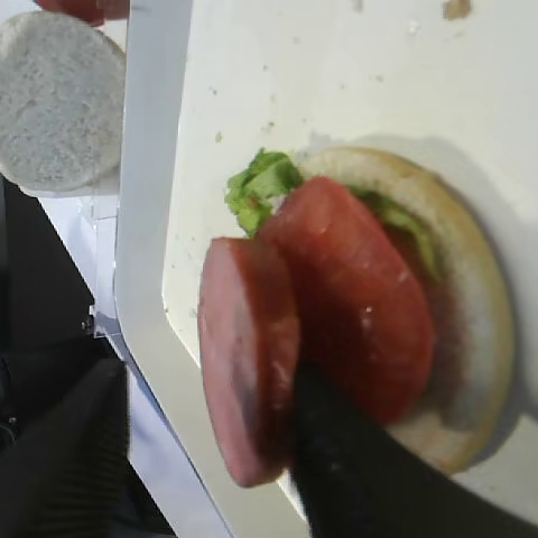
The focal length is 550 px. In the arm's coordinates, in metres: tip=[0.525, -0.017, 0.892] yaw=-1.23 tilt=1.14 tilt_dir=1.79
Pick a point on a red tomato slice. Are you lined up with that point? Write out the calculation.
Red tomato slice: at (352, 304)
Going straight down, the gripper lands at: (231, 397)
Offset right in the image ≈ 0.004 m
Offset up in the image ≈ 0.019 m
Image right, in the arm's axes = (cos(yaw), sin(yaw)) = (cos(-1.23), sin(-1.23)) = (0.334, -0.942)
Image up, in the arm's axes = (-sin(yaw), cos(yaw)) = (0.942, 0.334)
Move = offset right × image right + offset up × image up = 0.004 × (0.334, -0.942) + 0.019 × (0.942, 0.334) = (0.019, 0.003) m
New position = tip + move = (0.525, -0.017) + (0.019, 0.003) = (0.544, -0.014) m
Length of the move = √(0.019² + 0.003²) = 0.019 m
Lined up (within 0.02 m)? 0.019 < 0.02, so yes
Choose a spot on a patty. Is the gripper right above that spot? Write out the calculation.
Patty: at (250, 371)
Going straight down, the gripper lands at: (231, 397)
Offset right in the image ≈ 0.010 m
Offset up in the image ≈ 0.011 m
Image right, in the arm's axes = (cos(yaw), sin(yaw)) = (cos(-1.23), sin(-1.23)) = (0.334, -0.942)
Image up, in the arm's axes = (-sin(yaw), cos(yaw)) = (0.942, 0.334)
Move = offset right × image right + offset up × image up = 0.010 × (0.334, -0.942) + 0.011 × (0.942, 0.334) = (0.014, -0.006) m
New position = tip + move = (0.525, -0.017) + (0.014, -0.006) = (0.539, -0.023) m
Length of the move = √(0.014² + (-0.006)²) = 0.015 m
Lined up (within 0.02 m)? 0.015 < 0.02, so yes
